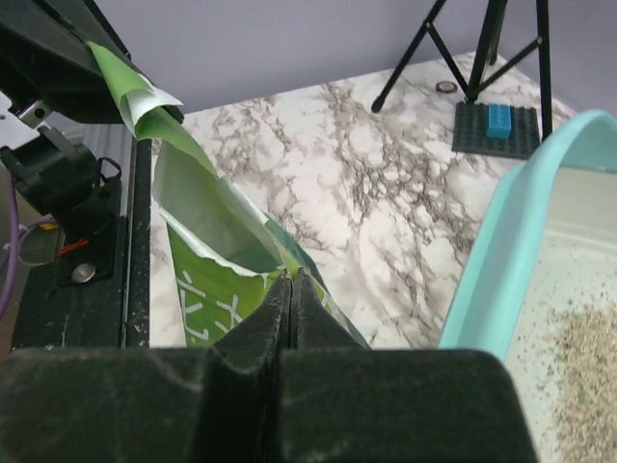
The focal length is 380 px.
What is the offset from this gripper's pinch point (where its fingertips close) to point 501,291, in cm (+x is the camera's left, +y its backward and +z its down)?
(-14.1, -11.7, 2.2)

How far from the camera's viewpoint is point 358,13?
2.293 feet

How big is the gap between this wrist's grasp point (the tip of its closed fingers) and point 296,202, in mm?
402

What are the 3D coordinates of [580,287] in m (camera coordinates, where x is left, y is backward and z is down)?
(-0.304, -0.421, 0.061)

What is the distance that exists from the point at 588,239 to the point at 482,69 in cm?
31.6

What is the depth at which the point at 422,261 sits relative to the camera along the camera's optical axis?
0.46m

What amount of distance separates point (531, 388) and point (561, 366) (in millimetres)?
40

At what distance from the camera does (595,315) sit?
39.6cm

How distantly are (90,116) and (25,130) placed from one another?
0.899ft

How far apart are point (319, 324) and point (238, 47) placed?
0.71 metres

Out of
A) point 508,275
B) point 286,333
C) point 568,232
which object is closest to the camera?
point 286,333

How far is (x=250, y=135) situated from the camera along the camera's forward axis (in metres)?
0.66

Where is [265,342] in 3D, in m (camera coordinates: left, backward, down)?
(0.010, -0.083, 0.024)

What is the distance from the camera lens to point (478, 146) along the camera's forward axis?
579mm

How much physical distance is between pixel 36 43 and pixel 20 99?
5.5 cm

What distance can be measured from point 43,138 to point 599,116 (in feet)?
1.88

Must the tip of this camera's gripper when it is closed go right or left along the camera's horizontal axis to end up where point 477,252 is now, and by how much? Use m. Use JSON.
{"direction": "right", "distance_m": 0.162}

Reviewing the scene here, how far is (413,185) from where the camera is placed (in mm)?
548

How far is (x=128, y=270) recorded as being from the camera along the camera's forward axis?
1.633ft

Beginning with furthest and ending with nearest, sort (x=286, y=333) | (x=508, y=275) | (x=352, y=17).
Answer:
(x=352, y=17), (x=508, y=275), (x=286, y=333)

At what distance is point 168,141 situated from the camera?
19.4 cm

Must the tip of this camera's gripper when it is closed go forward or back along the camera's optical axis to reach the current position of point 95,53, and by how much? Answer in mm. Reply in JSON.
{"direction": "forward", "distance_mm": 42}

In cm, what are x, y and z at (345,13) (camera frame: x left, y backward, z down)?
(-6.4, -69.3, -40.5)

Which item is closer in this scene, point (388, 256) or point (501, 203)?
point (501, 203)

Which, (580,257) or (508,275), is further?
(580,257)

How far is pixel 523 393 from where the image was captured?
14.14 inches

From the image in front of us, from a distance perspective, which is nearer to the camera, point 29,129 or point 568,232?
point 29,129
